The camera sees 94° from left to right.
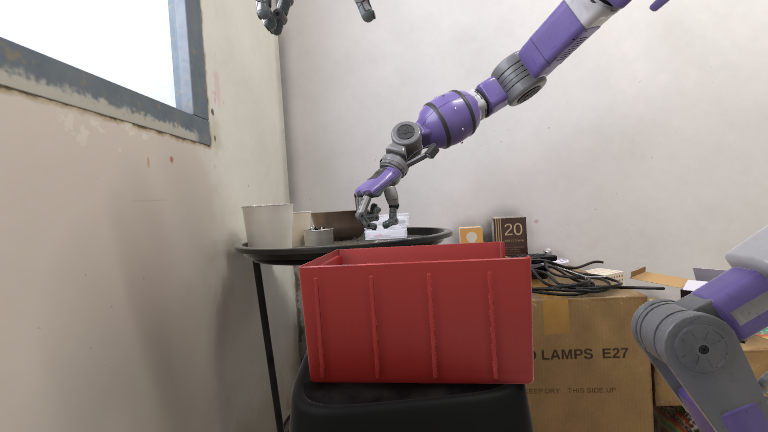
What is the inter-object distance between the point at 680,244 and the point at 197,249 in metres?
1.30

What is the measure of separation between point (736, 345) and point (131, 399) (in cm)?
78.5

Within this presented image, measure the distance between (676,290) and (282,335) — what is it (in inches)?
46.70

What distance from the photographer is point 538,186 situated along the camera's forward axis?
43.50 inches

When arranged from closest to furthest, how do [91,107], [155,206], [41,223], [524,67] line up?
1. [41,223]
2. [91,107]
3. [155,206]
4. [524,67]

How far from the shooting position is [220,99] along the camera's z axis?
791 millimetres

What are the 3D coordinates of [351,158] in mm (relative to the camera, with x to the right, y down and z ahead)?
(-105, -186, 1157)

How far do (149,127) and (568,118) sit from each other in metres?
1.08

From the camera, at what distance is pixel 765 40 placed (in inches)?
40.74

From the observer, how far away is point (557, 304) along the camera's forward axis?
706 mm

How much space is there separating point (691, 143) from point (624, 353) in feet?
2.46

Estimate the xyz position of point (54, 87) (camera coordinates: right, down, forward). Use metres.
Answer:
(-0.389, -0.152, 0.421)

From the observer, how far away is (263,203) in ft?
3.21

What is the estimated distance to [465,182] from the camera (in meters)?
1.12

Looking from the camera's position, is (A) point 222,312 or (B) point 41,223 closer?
(B) point 41,223

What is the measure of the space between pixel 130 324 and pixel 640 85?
1.37 metres

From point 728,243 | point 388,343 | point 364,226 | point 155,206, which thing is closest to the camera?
point 388,343

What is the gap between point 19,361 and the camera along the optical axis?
0.37m

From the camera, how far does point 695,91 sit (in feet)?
3.46

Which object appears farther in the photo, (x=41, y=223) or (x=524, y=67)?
(x=524, y=67)

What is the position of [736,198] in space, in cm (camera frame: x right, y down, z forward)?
(103.9, -5.2, 105.4)

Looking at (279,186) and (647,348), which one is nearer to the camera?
(647,348)

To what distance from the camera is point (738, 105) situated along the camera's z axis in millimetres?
1046
